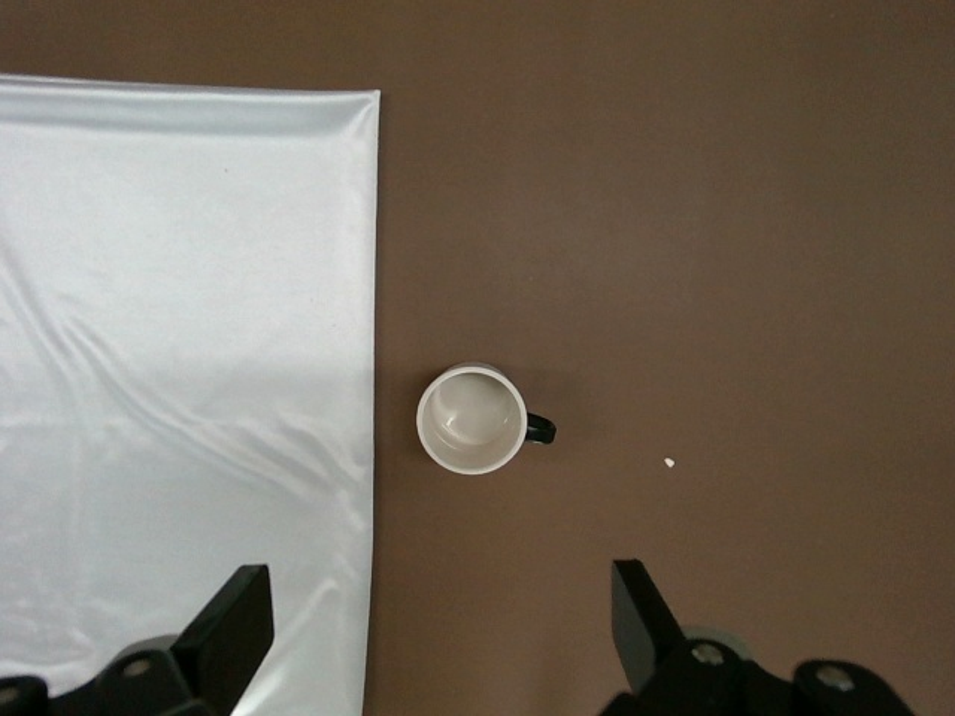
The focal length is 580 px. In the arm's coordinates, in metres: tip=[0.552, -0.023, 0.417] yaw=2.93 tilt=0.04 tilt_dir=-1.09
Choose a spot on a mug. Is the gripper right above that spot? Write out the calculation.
Mug: at (475, 424)
Spot straight below the gripper: (475, 384)
Error right in the image: about -0.001 m
Error up in the image: about -0.040 m
Image right, in the arm's axes = (cos(yaw), sin(yaw)) = (cos(2.93), sin(2.93)) = (-0.978, 0.210)
Image up, in the arm's axes = (-sin(yaw), cos(yaw)) = (-0.210, -0.978)
Move = error right * image right + error up * image up = -0.001 * (-0.978, 0.210) + (-0.040) * (-0.210, -0.978) = (0.009, 0.039) m
Target = tip + move = (0.552, -0.023) + (0.009, 0.039) = (0.561, 0.016) m
Length of the move = sqrt(0.009^2 + 0.039^2) = 0.040 m
Lined up (within 0.02 m)? 0.040 >= 0.02, so no
